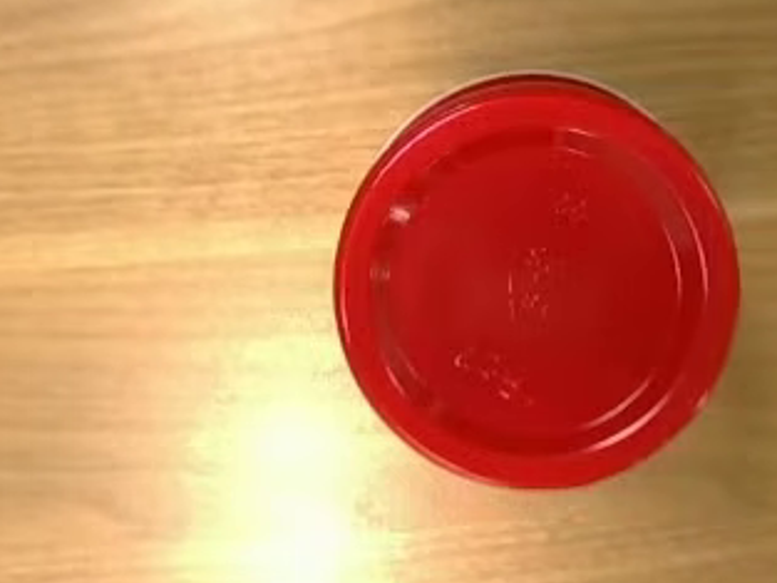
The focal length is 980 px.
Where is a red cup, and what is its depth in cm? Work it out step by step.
Pixel: (537, 259)
Edges: (391, 142), (679, 429)
Span in pixels = √((679 - 391)² + (429 - 142)²) = 407 px
Physical span ≈ 6.4 cm
Depth = focal length · physical span / span in pixels = 980 · 6.4 / 407 = 15.4 cm
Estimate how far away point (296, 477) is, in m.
0.271
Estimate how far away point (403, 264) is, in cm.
14.8
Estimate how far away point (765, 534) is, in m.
0.263
